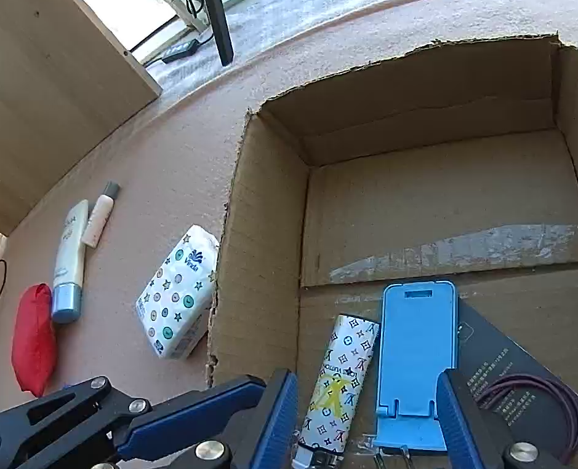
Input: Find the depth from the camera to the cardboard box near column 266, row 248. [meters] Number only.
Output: 0.195
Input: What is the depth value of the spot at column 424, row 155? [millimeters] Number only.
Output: 202
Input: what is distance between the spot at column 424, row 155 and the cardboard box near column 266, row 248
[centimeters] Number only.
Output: 10.2
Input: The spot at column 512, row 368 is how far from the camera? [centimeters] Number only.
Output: 13.5
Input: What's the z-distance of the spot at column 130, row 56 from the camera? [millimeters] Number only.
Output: 408
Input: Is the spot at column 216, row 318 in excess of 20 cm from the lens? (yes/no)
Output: no
